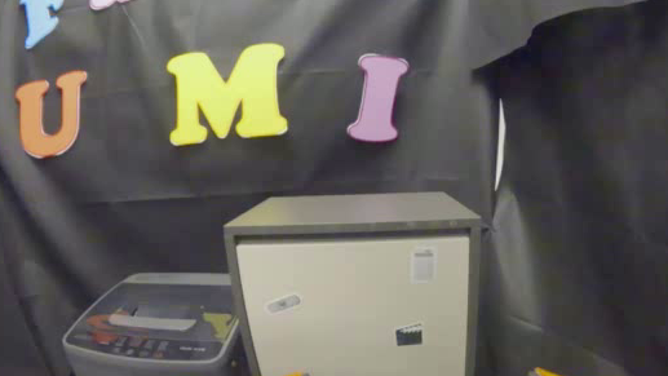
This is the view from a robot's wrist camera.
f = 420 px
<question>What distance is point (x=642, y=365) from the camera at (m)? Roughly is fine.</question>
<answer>0.56 metres.</answer>
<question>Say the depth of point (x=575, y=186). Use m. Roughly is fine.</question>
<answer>0.79 metres.</answer>
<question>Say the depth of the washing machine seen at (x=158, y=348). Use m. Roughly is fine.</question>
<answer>0.67 metres.</answer>
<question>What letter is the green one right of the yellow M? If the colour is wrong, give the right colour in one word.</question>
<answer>Purple</answer>
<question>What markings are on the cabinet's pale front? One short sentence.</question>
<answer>It has a few small stickers, including a dark one shaped like a film clapperboard.</answer>
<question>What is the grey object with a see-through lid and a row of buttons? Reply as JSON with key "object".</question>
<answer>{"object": "washing machine"}</answer>
